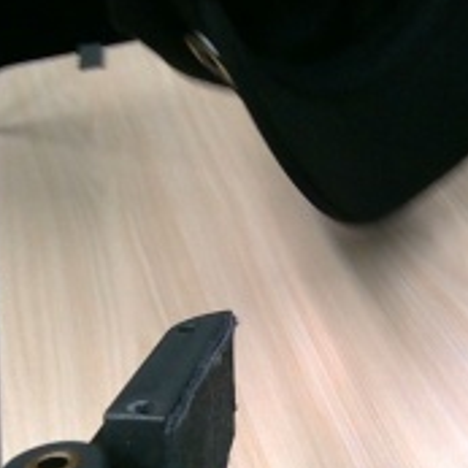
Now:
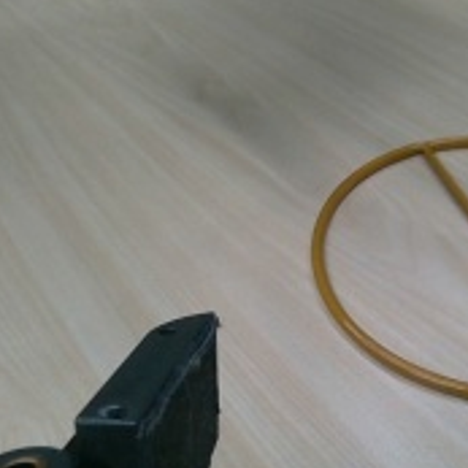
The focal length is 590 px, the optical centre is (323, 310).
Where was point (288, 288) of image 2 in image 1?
out of view
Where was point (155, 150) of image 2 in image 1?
[376, 287]
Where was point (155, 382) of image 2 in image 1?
on the gripper
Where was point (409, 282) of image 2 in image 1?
out of view
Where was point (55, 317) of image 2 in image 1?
out of view
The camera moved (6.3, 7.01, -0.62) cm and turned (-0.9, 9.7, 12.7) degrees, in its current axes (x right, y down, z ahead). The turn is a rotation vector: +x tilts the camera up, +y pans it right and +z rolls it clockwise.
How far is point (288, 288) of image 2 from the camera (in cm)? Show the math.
In image 1: out of view, so can't triangulate
Depth by eye ≈ 24.8 cm
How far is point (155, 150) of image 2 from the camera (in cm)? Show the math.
In image 1: (376, 287)
Lens distortion: small
Corrected for the turn = (376, 287) rotated by (0.9, -9.7, -12.7) degrees = (269, 278)
Parallax in y = 278 − 150 = 128 px
Pixels from centre = 278 − 310 = -32 px
Depth = (focal length × move down − pixels from centre × move ahead) / parallax = (590 × 7.01 − (-32) × (-0.62)) / 128 = (4135.9 − 19.84) / 128 = 4116.06 / 128 = 32.2 cm
